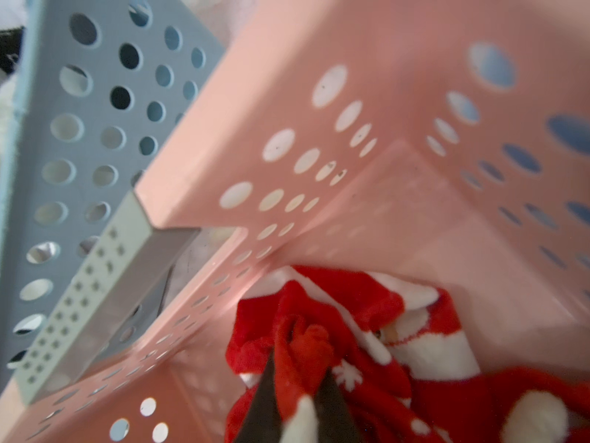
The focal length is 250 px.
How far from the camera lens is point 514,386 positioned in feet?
0.302

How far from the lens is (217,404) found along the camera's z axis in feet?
0.497

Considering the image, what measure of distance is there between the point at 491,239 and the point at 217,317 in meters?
0.138

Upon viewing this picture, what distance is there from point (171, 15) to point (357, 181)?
0.338ft

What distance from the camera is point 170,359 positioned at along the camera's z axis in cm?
15.8

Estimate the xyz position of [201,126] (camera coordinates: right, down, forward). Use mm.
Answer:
(-17, -16, 45)

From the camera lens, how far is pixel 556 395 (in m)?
0.087

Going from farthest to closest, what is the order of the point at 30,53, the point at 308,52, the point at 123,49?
the point at 123,49
the point at 30,53
the point at 308,52

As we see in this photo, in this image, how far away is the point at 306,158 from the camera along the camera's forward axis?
0.224 feet

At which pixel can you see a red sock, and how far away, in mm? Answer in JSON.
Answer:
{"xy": [302, 344], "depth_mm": 80}

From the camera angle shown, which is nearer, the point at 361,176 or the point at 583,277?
the point at 583,277

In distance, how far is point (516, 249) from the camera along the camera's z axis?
0.089 m

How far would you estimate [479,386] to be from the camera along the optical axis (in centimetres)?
9.3

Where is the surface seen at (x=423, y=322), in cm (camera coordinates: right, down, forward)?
(5.1, 3.7, 10.0)

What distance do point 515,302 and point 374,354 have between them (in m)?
0.056

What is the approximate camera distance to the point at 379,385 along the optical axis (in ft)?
0.306

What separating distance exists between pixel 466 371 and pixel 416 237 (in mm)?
49

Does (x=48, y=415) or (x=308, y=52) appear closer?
(x=308, y=52)
